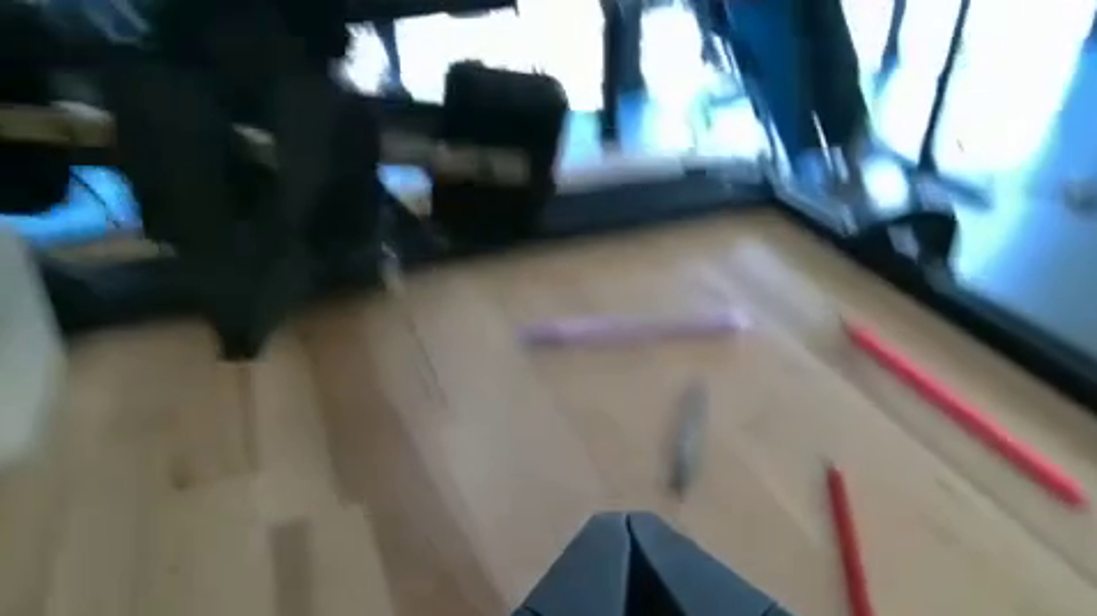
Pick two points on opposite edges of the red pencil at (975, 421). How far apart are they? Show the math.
True span: about 16.6 cm
Edges: (844, 323), (1083, 502)
Span in the image = sqrt((1083 - 844)^2 + (502 - 323)^2) = 299 px
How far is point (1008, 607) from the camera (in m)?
0.292
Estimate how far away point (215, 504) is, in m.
0.350
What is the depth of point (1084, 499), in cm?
33.9
